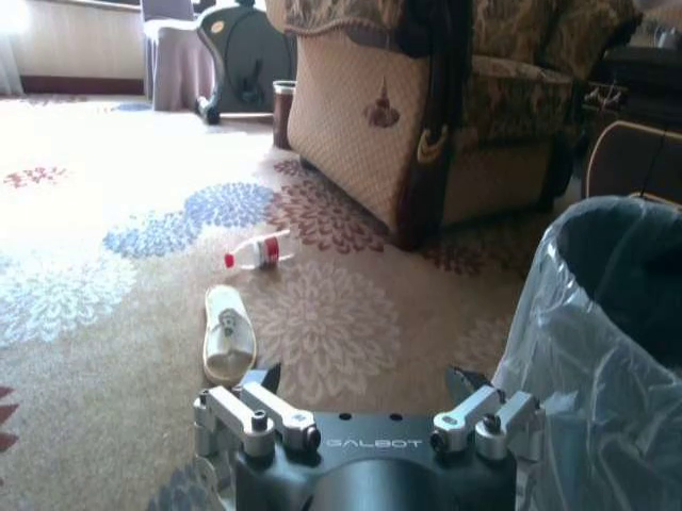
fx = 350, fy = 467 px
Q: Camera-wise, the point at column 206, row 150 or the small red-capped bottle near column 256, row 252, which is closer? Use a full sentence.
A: Between the point at column 206, row 150 and the small red-capped bottle near column 256, row 252, the one that comes first in depth is the small red-capped bottle near column 256, row 252.
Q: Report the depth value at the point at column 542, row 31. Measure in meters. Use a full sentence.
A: The point at column 542, row 31 lies at roughly 1.38 m from the camera.
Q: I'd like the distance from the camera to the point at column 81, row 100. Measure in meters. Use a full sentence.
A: The point at column 81, row 100 sits 2.40 m from the camera.
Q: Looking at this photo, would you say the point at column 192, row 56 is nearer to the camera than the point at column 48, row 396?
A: No
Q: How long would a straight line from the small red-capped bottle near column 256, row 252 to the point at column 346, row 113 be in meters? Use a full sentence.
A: The straight-line distance between the small red-capped bottle near column 256, row 252 and the point at column 346, row 113 is 0.57 m.
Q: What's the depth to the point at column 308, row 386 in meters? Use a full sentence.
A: The point at column 308, row 386 appears at a camera distance of 0.69 m.
